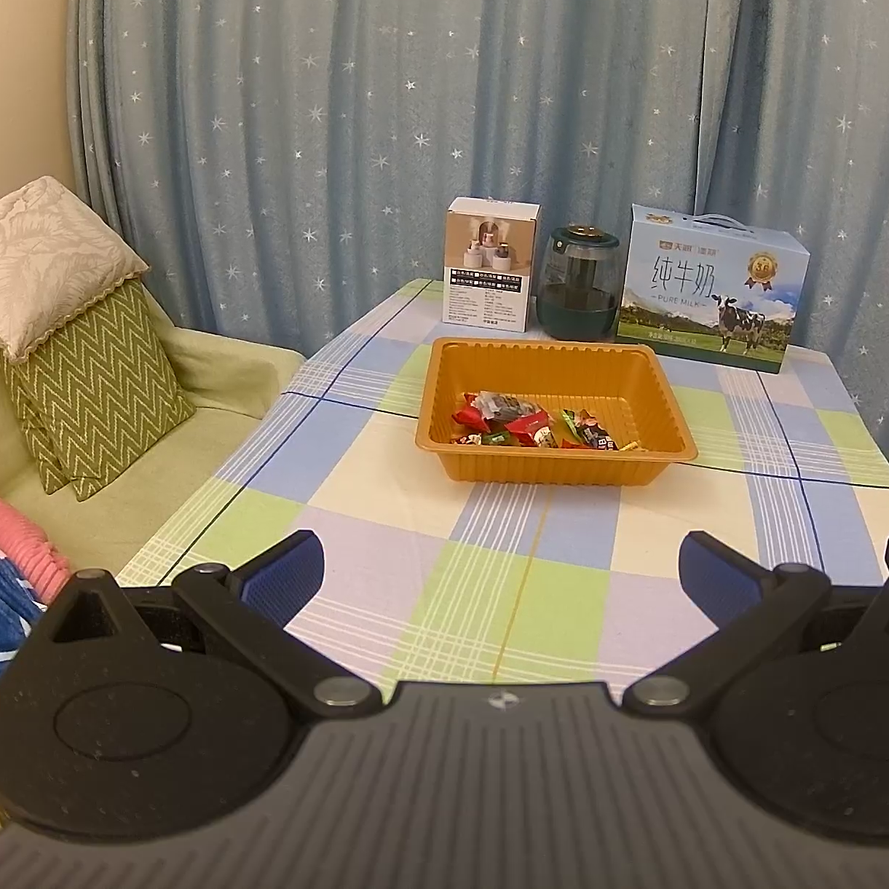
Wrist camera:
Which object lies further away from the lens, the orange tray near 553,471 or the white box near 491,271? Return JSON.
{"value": "white box"}

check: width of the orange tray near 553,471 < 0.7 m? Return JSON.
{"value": true}

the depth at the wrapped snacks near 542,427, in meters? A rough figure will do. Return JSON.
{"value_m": 0.57}

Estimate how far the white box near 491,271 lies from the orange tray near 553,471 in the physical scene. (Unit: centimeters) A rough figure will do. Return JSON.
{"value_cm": 39}

